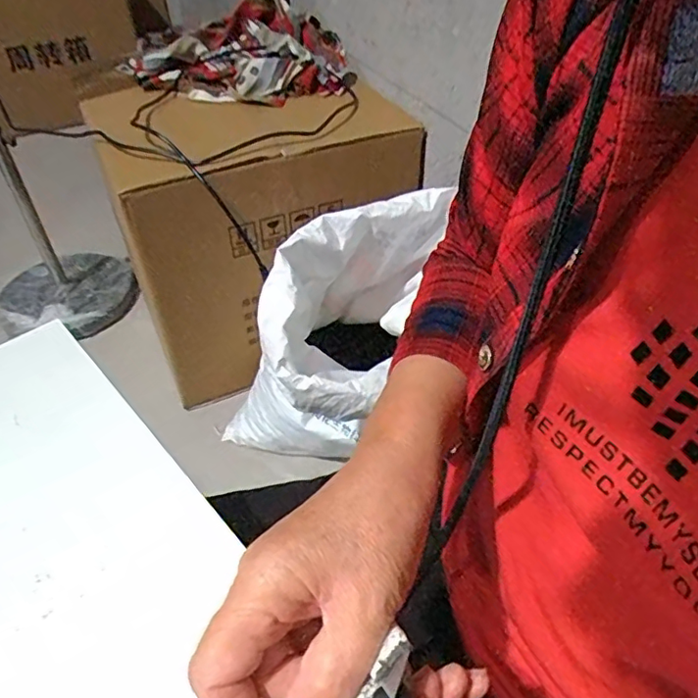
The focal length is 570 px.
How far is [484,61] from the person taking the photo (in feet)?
2.62

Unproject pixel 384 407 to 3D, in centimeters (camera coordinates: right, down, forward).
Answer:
(1.9, 3.1, 29.9)

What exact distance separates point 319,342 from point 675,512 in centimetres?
86.9

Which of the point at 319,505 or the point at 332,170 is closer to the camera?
the point at 319,505

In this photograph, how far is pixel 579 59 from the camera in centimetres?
21.5

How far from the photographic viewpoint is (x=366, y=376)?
2.245ft

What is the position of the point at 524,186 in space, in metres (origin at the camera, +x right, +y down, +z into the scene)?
(0.081, -0.074, 0.261)

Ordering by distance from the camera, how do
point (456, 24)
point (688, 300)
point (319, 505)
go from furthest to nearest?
point (456, 24)
point (319, 505)
point (688, 300)

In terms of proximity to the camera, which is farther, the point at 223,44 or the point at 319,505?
the point at 223,44

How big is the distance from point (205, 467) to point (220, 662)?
2.902 ft

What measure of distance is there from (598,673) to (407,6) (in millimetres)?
924

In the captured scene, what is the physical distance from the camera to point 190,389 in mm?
1062

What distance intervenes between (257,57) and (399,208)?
525 millimetres

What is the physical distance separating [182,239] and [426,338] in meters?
0.63

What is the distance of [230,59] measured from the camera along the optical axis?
3.479 feet

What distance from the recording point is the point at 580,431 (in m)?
0.25

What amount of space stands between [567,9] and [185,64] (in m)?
1.01

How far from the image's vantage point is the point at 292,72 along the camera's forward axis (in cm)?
102.6

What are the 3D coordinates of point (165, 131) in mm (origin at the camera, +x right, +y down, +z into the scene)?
(-289, -342, 896)

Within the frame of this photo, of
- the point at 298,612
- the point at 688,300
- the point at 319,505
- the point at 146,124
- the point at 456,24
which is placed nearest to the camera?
the point at 688,300

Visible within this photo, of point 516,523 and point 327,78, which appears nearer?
point 516,523

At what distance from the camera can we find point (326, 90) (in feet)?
3.38

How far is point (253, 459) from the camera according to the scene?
1098 mm
